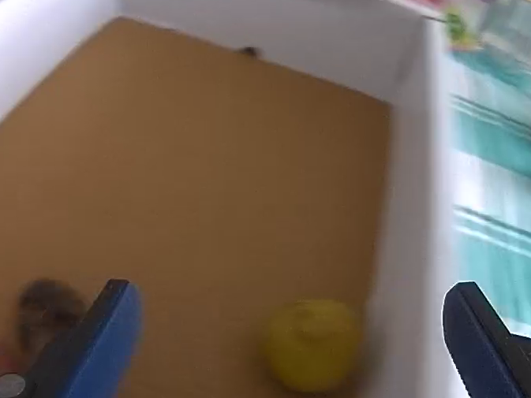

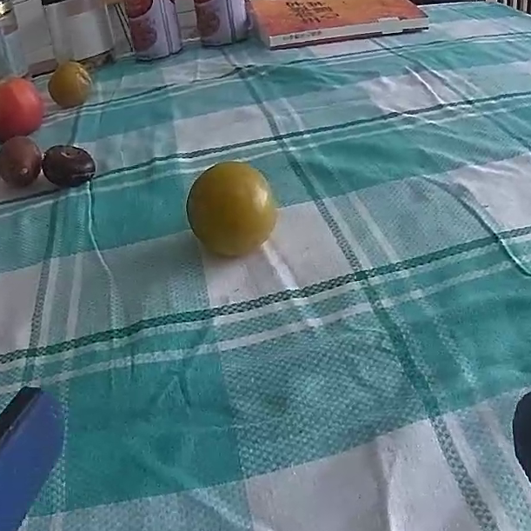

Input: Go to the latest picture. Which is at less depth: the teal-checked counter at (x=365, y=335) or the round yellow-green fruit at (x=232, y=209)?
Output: The teal-checked counter
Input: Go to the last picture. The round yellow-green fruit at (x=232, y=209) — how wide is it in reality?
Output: 1.9 inches
